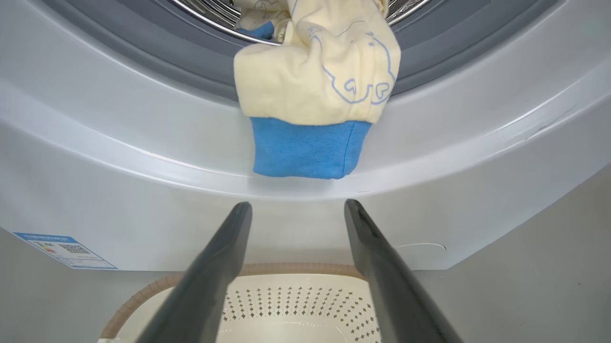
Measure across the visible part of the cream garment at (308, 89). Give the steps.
True size ≈ 8.9 cm
Edge pixels: (236, 89), (392, 89)
Size in the image = 392 - 236 = 156 px
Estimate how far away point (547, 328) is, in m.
0.356
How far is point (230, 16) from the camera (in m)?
0.248
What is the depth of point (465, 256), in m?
0.369
